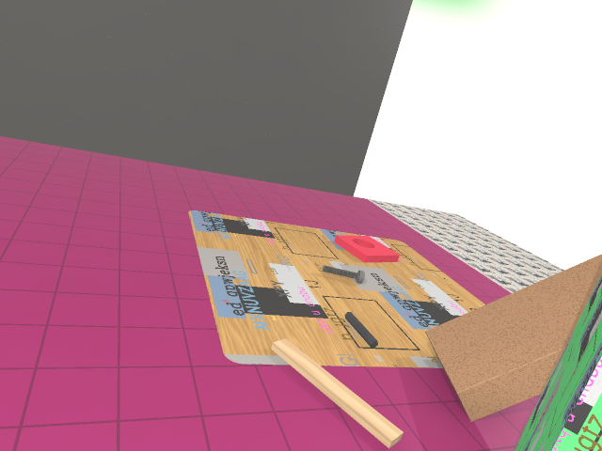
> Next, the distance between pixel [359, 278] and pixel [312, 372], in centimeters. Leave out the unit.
20.4
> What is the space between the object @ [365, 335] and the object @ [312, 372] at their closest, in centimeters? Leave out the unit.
7.1
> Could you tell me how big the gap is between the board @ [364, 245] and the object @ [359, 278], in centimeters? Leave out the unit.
6.7
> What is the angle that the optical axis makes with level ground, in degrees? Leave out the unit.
17
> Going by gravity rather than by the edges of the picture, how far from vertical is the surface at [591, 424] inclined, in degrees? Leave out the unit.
0
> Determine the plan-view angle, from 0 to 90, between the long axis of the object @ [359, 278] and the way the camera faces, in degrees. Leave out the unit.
84
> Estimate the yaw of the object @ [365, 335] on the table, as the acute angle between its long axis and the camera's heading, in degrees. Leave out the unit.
28
